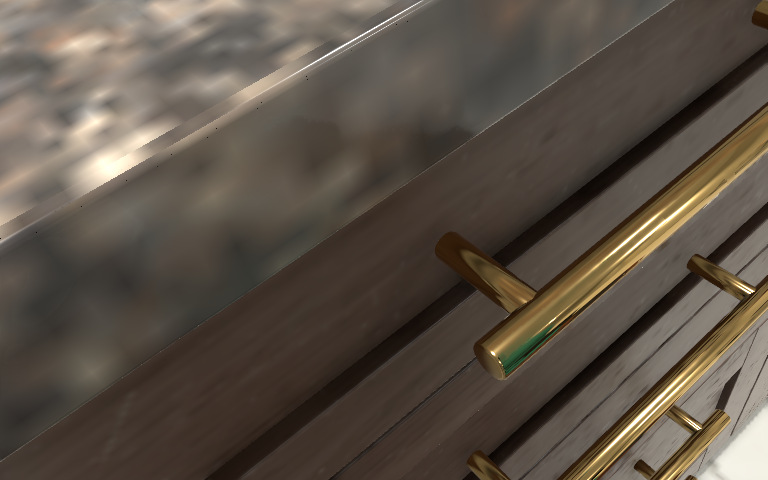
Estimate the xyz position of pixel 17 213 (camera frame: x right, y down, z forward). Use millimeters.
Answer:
(-42, -3, 78)

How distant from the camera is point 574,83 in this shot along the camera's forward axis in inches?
8.68

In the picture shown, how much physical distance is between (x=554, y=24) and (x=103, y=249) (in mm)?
81

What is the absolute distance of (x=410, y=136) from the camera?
4.29 inches

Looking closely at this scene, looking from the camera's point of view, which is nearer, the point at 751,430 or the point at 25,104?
the point at 25,104

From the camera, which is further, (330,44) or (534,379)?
(534,379)

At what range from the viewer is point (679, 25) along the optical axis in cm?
24.4

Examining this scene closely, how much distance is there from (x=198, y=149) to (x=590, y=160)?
0.197 meters

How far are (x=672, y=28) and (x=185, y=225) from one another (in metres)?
0.211

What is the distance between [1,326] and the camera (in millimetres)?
80

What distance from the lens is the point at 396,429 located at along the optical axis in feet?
0.821

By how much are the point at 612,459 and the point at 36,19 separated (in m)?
0.276

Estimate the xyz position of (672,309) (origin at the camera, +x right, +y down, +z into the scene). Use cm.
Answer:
(16.3, 3.9, 39.2)

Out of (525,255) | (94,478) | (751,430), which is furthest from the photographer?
(751,430)

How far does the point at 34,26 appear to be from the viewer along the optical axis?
0.109m

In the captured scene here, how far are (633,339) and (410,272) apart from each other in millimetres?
212

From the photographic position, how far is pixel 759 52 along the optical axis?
29.8 cm

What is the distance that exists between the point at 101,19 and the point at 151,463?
12.4cm

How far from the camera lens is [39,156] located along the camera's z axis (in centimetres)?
8.5

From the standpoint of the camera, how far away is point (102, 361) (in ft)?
0.305

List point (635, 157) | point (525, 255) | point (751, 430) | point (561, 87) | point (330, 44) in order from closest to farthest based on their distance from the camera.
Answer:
point (330, 44)
point (561, 87)
point (525, 255)
point (635, 157)
point (751, 430)

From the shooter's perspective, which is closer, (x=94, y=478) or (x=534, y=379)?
(x=94, y=478)

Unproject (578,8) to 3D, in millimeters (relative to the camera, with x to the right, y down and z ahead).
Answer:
(34, -40, 120)
